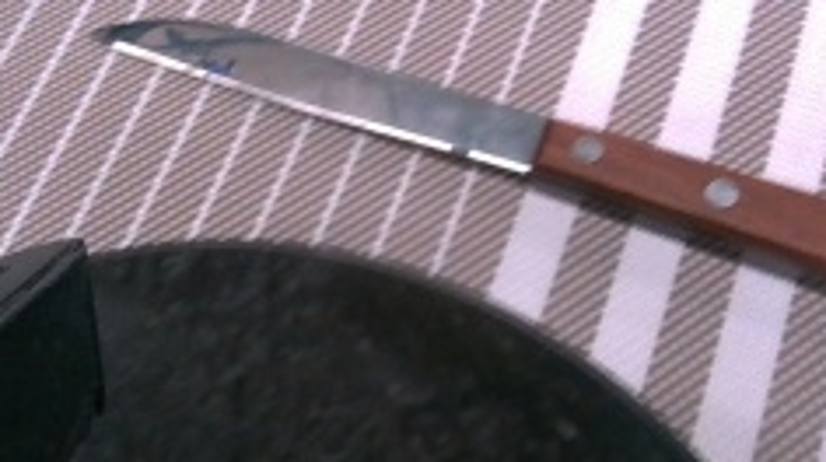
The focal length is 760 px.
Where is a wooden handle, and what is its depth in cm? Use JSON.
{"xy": [733, 208], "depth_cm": 14.5}
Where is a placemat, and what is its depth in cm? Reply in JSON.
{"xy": [22, 138], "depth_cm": 17.1}
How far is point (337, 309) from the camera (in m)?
0.132
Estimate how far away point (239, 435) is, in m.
0.133
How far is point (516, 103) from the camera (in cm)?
16.6
